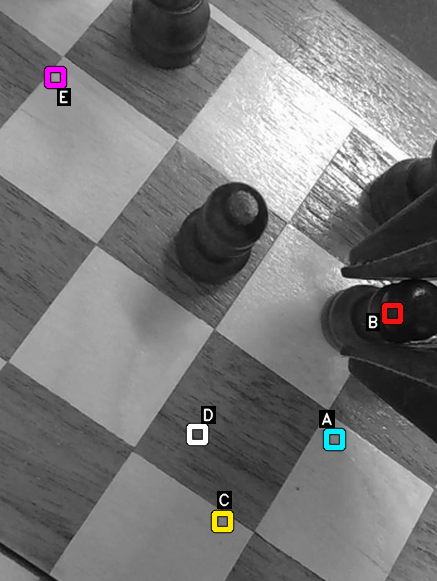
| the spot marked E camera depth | 107 millimetres |
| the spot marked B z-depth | 87 millimetres |
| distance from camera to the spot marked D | 101 millimetres |
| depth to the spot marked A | 106 millimetres |
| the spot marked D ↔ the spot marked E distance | 82 millimetres |
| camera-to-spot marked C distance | 99 millimetres |
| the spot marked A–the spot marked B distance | 35 millimetres |
